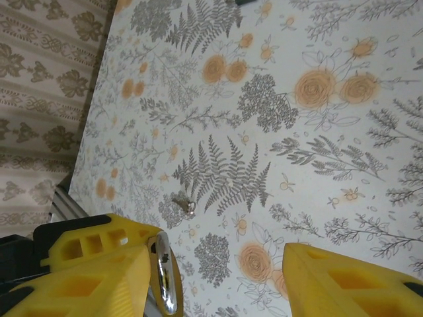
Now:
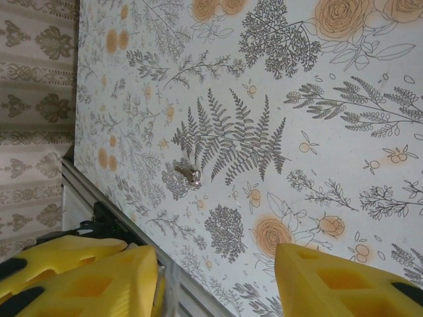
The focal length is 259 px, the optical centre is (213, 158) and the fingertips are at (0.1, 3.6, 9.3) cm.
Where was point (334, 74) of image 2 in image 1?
[307, 132]
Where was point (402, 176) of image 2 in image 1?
[354, 210]
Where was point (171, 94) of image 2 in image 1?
[176, 136]
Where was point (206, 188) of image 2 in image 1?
[199, 218]
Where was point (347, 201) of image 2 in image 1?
[315, 230]
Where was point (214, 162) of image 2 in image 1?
[208, 196]
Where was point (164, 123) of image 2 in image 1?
[167, 160]
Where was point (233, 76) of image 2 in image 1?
[231, 127]
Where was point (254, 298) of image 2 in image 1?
out of view
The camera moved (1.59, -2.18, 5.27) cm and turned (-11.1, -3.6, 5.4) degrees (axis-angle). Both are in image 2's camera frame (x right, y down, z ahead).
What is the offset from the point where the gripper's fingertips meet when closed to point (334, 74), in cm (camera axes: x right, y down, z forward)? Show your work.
Same point in image 1: (307, 132)
Lens distortion: small
Without the rotation = (307, 132) rotated by (11.1, 3.6, -5.4) degrees = (325, 68)
Parallax in x = 325 - 334 = -9 px, too small to triangulate
Depth by eye ≈ 19.1 cm
Right of the camera = (x - centre x) * depth / focal length = (334 - 213) * 19.1 / 259 = 8.9 cm
Down from the camera = (y - centre y) * depth / focal length = (74 - 158) * 19.1 / 259 = -6.2 cm
Offset = (right, down, depth) - fingertips = (8.9, -6.2, 19.1) - (0.1, 3.6, 9.3) = (8.8, -9.8, 9.8) cm
If I closed now, would that point be between the fingertips? no
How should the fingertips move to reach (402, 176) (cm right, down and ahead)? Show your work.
Same point in image 1: (354, 210)
Lens distortion: small
Without the rotation = (354, 210) rotated by (11.1, 3.6, -5.4) degrees = (376, 146)
Parallax in y = 146 - 176 = -30 px
Pixels from centre = 146 - 158 = -12 px
Depth = (focal length * move down - pixels from centre * move ahead) / parallax = (259 * (-2.18) - (-12) * 5.27) / (-30) = (-564.62 - (-63.24)) / (-30) = -501.38 / (-30) = 16.7 cm
Right of the camera ≈ 12.4 cm
Down from the camera ≈ 1.2 cm
Offset = (right, down, depth) - fingertips = (12.4, 1.2, 16.7) - (0.1, 3.6, 9.3) = (12.3, -2.4, 7.4) cm
If I closed now, would that point be between the fingertips? no
